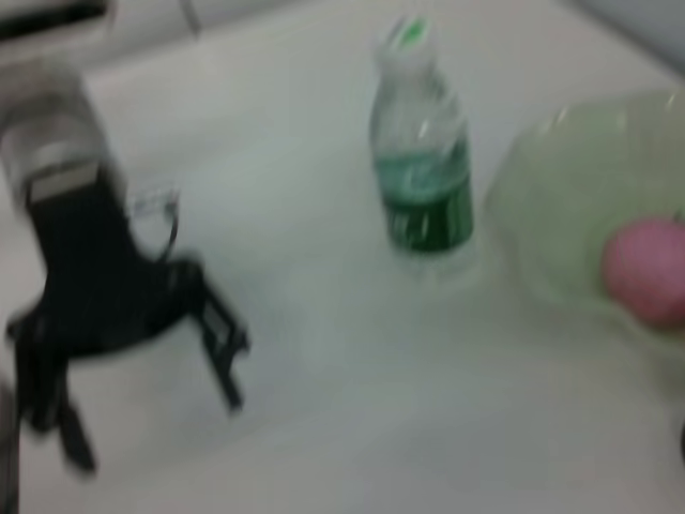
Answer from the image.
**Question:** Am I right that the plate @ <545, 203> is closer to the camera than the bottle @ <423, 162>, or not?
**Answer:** No.

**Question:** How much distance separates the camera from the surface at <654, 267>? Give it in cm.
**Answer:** Around 35.9 cm.

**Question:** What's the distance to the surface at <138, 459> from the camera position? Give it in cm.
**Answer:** Around 39.3 cm.

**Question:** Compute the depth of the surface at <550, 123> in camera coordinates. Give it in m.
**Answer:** Around 0.455 m.

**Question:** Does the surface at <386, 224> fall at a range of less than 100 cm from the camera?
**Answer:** Yes.

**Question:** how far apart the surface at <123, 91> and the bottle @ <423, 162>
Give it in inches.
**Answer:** Around 17.9 in.

